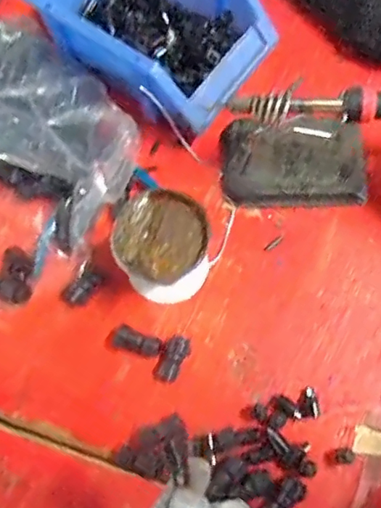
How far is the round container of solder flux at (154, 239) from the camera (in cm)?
39.4
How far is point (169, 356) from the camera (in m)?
0.39
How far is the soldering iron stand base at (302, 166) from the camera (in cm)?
44.8
